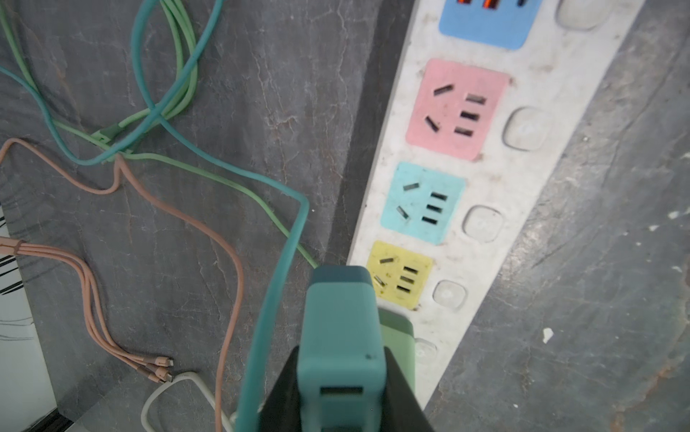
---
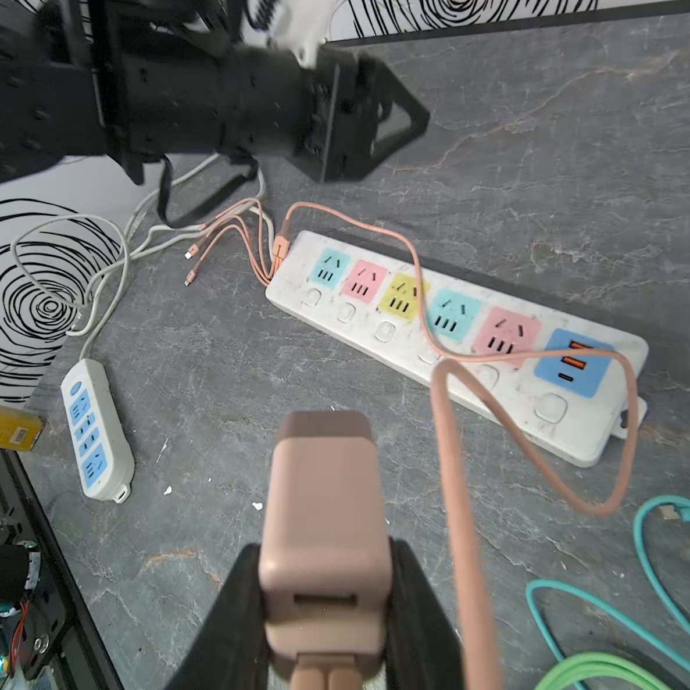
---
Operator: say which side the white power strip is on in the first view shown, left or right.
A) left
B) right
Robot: B)
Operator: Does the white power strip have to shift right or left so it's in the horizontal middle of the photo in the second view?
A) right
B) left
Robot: A)
